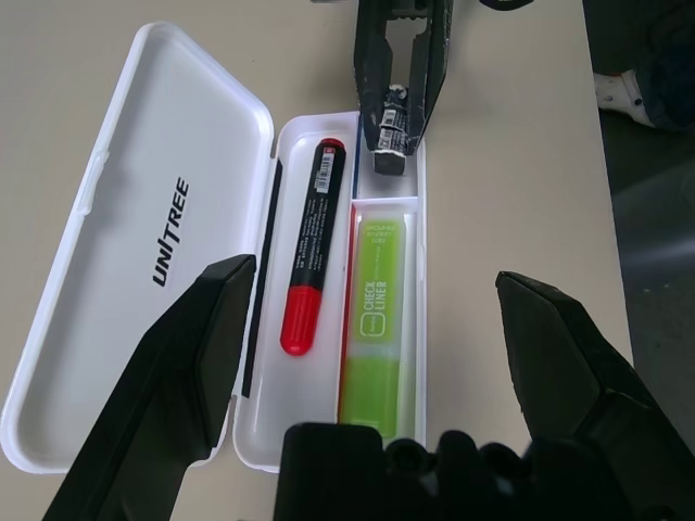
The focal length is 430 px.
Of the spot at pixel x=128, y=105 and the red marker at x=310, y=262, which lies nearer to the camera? The spot at pixel x=128, y=105.
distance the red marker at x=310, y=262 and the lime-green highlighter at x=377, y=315 44 mm.
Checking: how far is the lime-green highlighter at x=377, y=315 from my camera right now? 200 mm.
